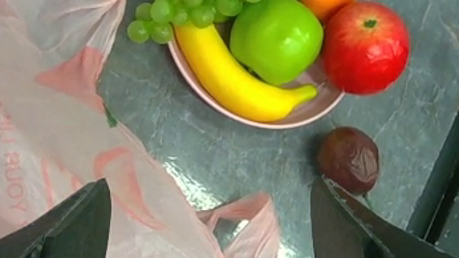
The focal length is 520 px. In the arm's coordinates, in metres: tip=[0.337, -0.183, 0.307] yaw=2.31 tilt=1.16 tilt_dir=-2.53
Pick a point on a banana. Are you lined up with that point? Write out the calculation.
Banana: pixel (243, 95)
Going straight down, the gripper lands at: (137, 226)
Offset right in the picture: about 0.102 m
Offset up in the picture: about 0.121 m
Picture right, in the arm's axes = (cos(yaw), sin(yaw)) = (cos(2.31), sin(2.31)) = (-0.674, 0.739)
Picture up, in the arm's axes = (-sin(yaw), cos(yaw)) = (-0.739, -0.674)
Move = offset right * picture right + offset up * picture up = 0.102 * (-0.674, 0.739) + 0.121 * (-0.739, -0.674) = (-0.158, -0.006) m
Goal = tip + move = (0.337, -0.183) + (-0.158, -0.006) = (0.179, -0.189) m
Distance to move = sqrt((-0.158)^2 + (-0.006)^2) = 0.158 m
Lined up (within 0.02 m)? 0.158 >= 0.02, so no
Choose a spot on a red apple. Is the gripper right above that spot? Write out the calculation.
Red apple: pixel (368, 41)
Going straight down, the gripper lands at: (137, 226)
Offset right in the picture: about 0.196 m
Offset up in the picture: about 0.160 m
Picture right, in the arm's axes = (cos(yaw), sin(yaw)) = (cos(2.31), sin(2.31)) = (-0.674, 0.739)
Picture up, in the arm's axes = (-sin(yaw), cos(yaw)) = (-0.739, -0.674)
Move = offset right * picture right + offset up * picture up = 0.196 * (-0.674, 0.739) + 0.160 * (-0.739, -0.674) = (-0.250, 0.037) m
Goal = tip + move = (0.337, -0.183) + (-0.250, 0.037) = (0.087, -0.146) m
Distance to move = sqrt((-0.250)^2 + 0.037^2) = 0.253 m
Lined up (within 0.02 m)? 0.253 >= 0.02, so no
